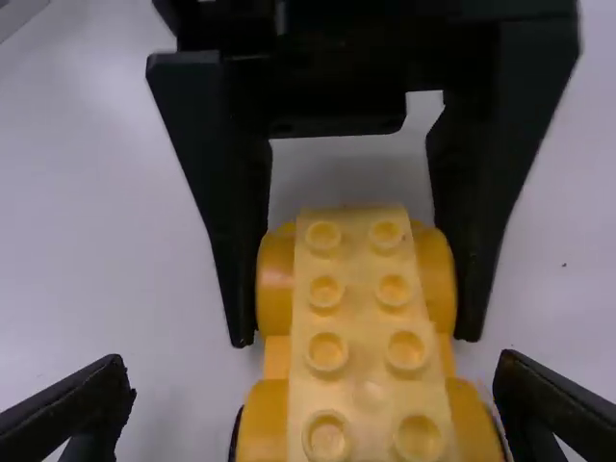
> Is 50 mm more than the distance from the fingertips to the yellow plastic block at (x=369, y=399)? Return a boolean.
true
